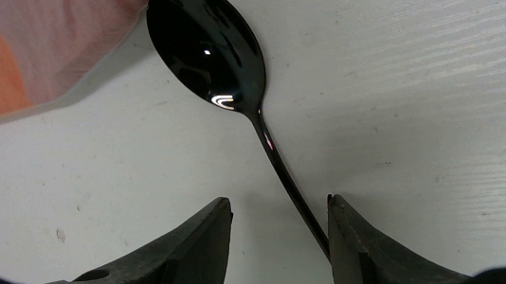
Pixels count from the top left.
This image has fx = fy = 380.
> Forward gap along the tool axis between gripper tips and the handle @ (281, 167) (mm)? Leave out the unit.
17
